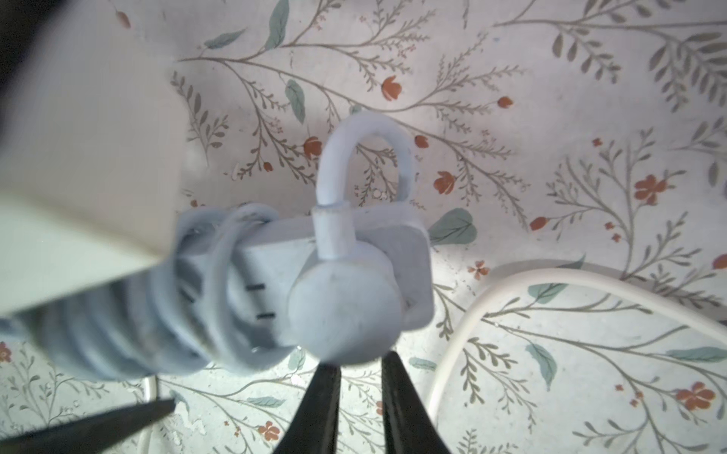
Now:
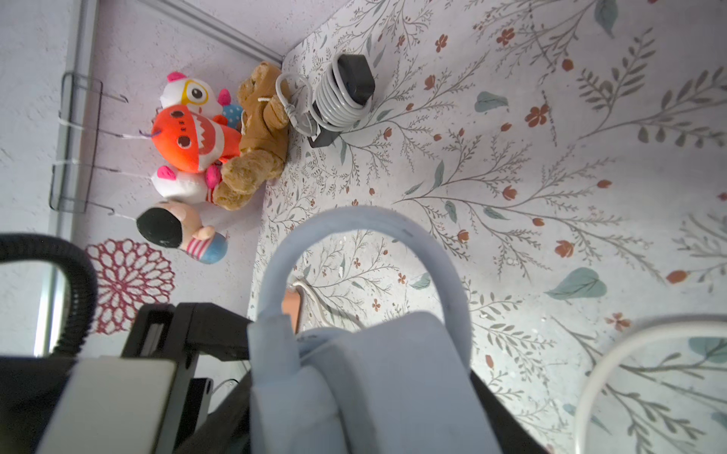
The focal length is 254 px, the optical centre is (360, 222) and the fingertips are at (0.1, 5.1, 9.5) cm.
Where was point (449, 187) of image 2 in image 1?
[295, 55]
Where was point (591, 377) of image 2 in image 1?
[450, 336]
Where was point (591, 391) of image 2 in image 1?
[453, 352]
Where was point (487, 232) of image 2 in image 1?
[351, 147]
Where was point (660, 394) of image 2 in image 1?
[495, 335]
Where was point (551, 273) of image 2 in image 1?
[423, 213]
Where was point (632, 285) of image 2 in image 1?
[500, 231]
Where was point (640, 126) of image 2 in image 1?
[558, 32]
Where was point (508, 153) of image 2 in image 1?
[399, 17]
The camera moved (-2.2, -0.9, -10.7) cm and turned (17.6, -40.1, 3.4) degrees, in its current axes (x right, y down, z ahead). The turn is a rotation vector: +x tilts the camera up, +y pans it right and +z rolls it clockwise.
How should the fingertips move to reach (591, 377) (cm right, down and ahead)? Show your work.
Match in image 1: (450, 336)
Lens distortion: small
With the camera's turn undone = (450, 336) rotated by (-17.6, 40.1, -3.4) degrees = (977, 659)
Shift in x = 977 - 591 = 386 px
Pixels from centre = 977 - 360 = 617 px
Depth = (focal length * move right - pixels from centre * move ahead) / shift = (254 * (-2.2) - 617 * (-10.7)) / 386 = (-558.8 - (-6601.9)) / 386 = 6043.1 / 386 = 15.7 cm
Right of the camera ≈ 14.3 cm
Down from the camera ≈ 9.0 cm
From the fingertips = (right, down, depth) - fingertips = (14.3, 9.0, 15.7) - (0.1, 5.1, 9.5) = (14.2, 3.9, 6.2) cm
Between the fingers? no
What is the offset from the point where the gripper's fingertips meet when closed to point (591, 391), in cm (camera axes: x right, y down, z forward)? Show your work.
Match in image 1: (453, 352)
Lens distortion: small
With the camera's turn undone = (453, 352) rotated by (-17.6, 40.1, -3.4) degrees = (1029, 735)
Shift in x = 1029 - 591 = 438 px
Pixels from centre = 1029 - 360 = 669 px
Depth = (focal length * move right - pixels from centre * move ahead) / shift = (254 * (-2.2) - 669 * (-10.7)) / 438 = (-558.8 - (-7158.3)) / 438 = 6599.5 / 438 = 15.1 cm
Right of the camera ≈ 13.8 cm
Down from the camera ≈ 9.4 cm
From the fingertips = (right, down, depth) - fingertips = (13.8, 9.4, 15.1) - (0.1, 5.1, 9.5) = (13.7, 4.3, 5.6) cm
Between the fingers? no
